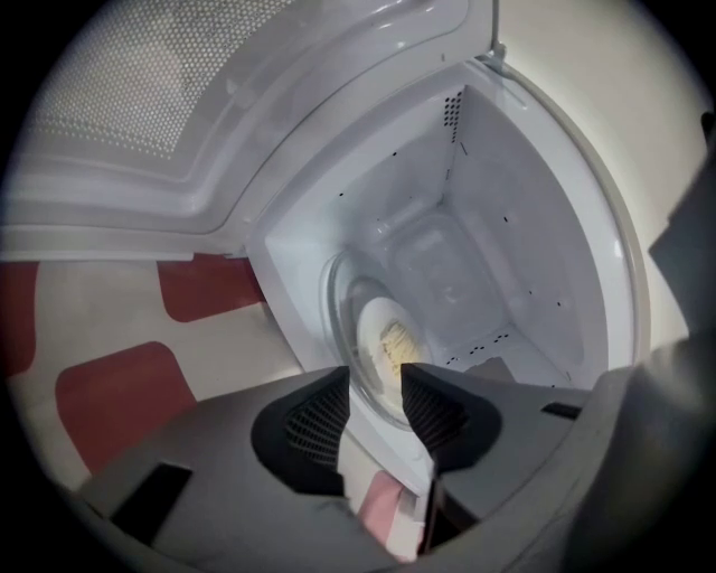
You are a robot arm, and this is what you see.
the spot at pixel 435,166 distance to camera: 152 millimetres
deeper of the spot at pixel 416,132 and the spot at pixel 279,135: the spot at pixel 416,132
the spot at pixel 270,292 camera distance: 122 millimetres
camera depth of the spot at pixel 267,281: 121 millimetres
